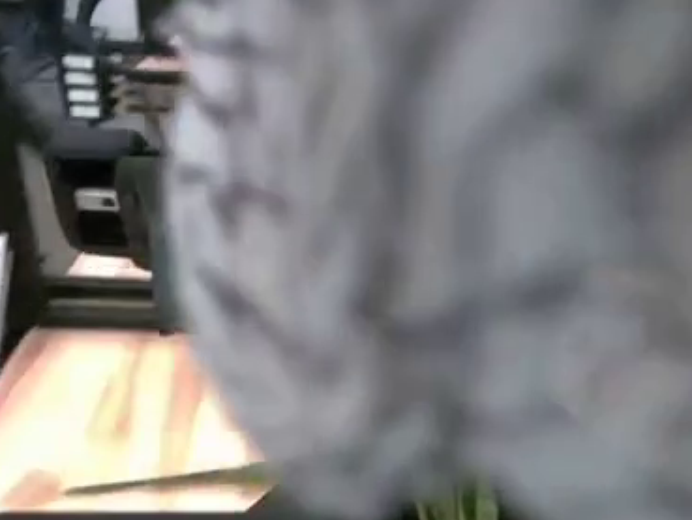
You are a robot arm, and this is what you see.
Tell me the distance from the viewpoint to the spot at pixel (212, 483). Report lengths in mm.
~489 millimeters
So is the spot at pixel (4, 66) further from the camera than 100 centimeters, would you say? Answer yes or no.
no
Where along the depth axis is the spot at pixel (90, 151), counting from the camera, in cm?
~26.9 centimeters
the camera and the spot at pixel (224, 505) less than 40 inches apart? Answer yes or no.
yes
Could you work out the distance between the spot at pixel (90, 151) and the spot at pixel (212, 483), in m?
~0.315 meters
